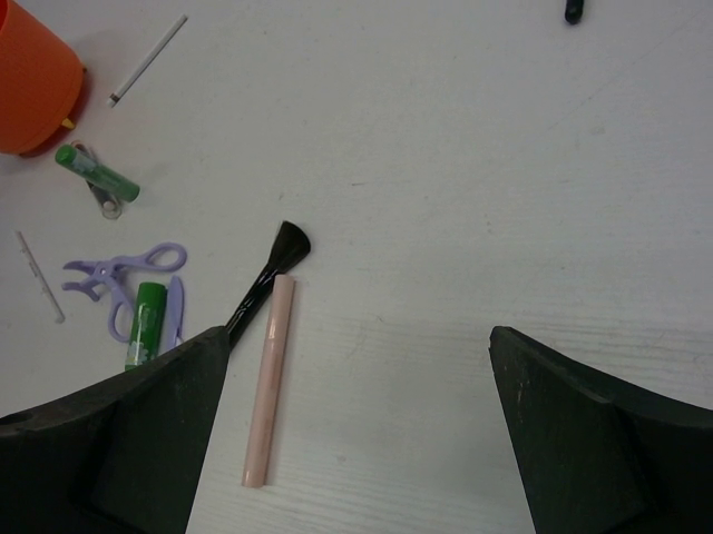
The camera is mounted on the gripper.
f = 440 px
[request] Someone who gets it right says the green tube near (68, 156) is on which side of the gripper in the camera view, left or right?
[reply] Left.
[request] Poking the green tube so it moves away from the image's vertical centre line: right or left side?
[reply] Right.
